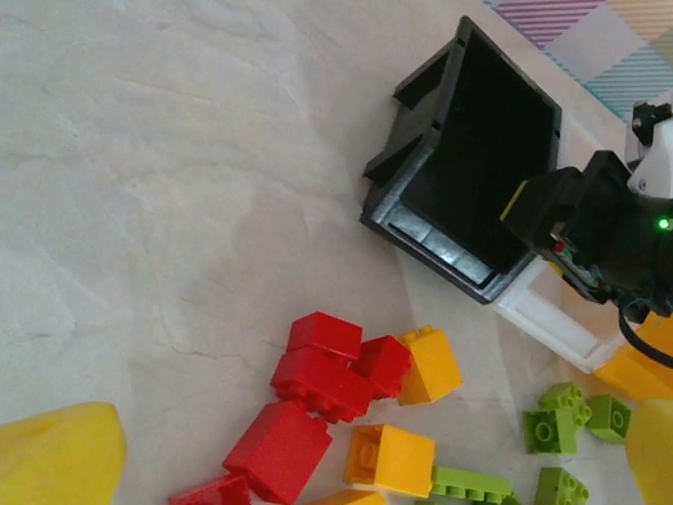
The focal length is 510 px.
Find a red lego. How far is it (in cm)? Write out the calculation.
Pixel: (284, 443)
Edge pixels: (252, 490), (309, 415)
Span in pixels = √((309 − 252)² + (490 − 415)²) = 94 px
True span ≈ 4.4 cm
Depth = focal length × true span / span in pixels = 510 × 4.4 / 94 = 23.9 cm
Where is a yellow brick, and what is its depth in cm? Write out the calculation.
Pixel: (393, 459)
Edge pixels: (349, 450), (431, 467)
Span in pixels = √((431 − 349)² + (467 − 450)²) = 84 px
True span ≈ 4.8 cm
Depth = focal length × true span / span in pixels = 510 × 4.8 / 84 = 29.1 cm
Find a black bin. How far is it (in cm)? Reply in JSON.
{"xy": [475, 131], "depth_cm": 44.3}
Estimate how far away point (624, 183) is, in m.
0.298
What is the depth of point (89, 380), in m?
0.234
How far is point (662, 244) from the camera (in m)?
0.258
